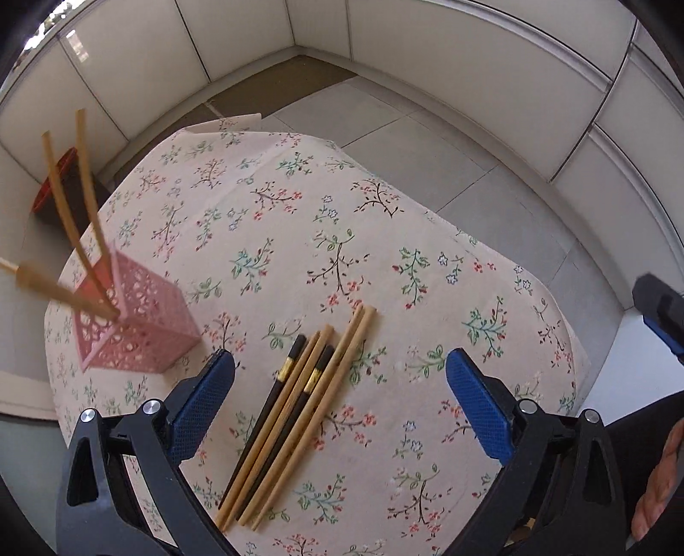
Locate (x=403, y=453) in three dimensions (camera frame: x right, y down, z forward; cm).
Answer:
(4.9, 13.7, 17.2)

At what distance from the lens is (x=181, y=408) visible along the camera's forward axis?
6.5 cm

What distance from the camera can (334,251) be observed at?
0.770 ft

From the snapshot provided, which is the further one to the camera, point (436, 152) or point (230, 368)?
point (436, 152)

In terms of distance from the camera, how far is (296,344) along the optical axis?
0.670ft

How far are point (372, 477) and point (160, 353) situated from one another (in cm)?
20.5

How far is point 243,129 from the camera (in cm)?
40.1

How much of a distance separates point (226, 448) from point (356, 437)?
116 millimetres

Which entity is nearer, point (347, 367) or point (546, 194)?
point (347, 367)

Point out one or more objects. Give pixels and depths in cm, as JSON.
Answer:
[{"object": "pink lattice holder", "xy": [137, 324], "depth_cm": 13.8}, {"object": "floral tablecloth", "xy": [342, 239], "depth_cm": 23.8}]

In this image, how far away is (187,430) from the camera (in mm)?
64

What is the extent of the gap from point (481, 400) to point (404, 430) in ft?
0.42

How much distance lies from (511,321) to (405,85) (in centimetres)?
78.4

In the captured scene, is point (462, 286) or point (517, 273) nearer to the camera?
point (462, 286)

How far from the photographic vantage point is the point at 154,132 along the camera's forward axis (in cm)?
75.0

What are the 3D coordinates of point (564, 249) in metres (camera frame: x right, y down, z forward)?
(0.559, -0.075, 0.484)

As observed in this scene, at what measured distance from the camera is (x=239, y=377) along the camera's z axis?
0.20 m

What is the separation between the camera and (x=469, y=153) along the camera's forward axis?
1.959ft
